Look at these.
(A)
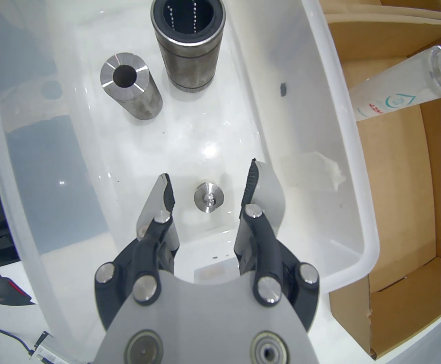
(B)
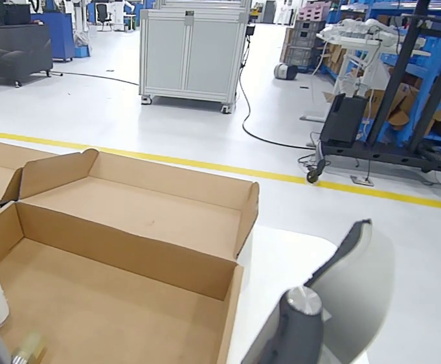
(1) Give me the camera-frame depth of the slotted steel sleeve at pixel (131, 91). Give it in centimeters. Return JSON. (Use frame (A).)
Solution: {"value_cm": 12.6}
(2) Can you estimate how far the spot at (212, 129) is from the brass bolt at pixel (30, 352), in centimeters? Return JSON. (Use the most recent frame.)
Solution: {"value_cm": 244.8}
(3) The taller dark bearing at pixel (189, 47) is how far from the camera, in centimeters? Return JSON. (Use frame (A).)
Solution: {"value_cm": 10.9}
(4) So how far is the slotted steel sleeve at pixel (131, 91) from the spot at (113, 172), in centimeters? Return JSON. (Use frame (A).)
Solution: {"value_cm": 9.2}
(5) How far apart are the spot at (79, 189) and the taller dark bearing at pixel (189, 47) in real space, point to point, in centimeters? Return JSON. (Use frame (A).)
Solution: {"value_cm": 17.4}
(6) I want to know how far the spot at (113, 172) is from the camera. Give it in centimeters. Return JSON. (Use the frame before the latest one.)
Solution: {"value_cm": 17.8}
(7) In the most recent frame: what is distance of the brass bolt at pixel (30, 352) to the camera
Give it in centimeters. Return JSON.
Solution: {"value_cm": 26.9}
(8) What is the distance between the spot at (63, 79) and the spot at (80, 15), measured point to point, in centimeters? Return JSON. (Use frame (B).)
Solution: {"value_cm": 178.3}
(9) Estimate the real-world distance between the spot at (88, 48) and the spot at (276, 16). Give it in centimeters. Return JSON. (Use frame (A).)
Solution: {"value_cm": 19.1}
